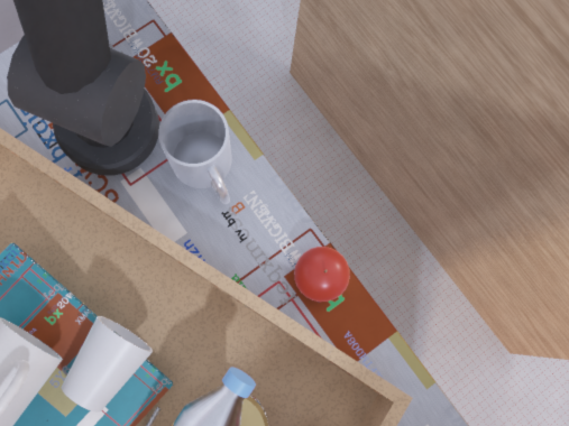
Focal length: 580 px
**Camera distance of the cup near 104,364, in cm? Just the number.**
55.3

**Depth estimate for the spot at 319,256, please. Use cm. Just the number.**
61.9

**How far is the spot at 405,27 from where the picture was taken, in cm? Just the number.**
89.1

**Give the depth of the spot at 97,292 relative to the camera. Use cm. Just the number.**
64.6

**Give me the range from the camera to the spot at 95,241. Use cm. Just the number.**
65.6

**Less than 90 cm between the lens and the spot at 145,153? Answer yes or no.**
yes

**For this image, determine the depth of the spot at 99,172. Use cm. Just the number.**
65.7

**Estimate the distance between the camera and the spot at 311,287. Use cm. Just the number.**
61.4

